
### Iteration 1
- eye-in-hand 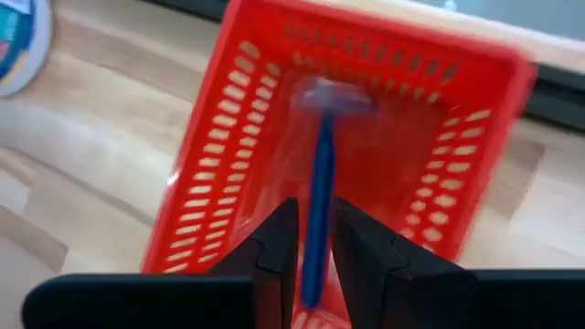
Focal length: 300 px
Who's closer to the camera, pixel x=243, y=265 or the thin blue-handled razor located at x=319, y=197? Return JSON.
{"result": "pixel x=243, y=265"}
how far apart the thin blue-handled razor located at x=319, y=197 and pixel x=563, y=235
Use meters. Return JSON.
{"result_m": 0.11}
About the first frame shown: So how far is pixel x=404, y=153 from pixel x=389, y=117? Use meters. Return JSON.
{"result_m": 0.02}
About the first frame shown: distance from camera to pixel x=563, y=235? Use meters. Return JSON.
{"result_m": 0.13}

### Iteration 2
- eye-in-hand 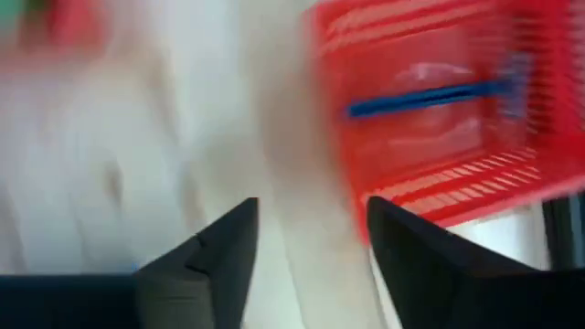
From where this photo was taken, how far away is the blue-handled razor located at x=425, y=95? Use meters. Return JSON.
{"result_m": 0.19}
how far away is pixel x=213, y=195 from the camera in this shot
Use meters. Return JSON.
{"result_m": 0.19}
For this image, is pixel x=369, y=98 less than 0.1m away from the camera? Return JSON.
{"result": false}
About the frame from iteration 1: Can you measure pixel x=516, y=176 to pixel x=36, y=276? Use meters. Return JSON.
{"result_m": 0.34}
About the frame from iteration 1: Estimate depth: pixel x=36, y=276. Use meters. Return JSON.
{"result_m": 0.24}
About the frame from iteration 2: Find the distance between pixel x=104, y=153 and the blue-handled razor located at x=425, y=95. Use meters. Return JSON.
{"result_m": 0.21}
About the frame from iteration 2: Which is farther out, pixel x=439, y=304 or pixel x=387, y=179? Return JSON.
{"result": "pixel x=387, y=179"}
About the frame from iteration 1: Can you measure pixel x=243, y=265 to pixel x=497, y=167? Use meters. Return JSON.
{"result_m": 0.14}
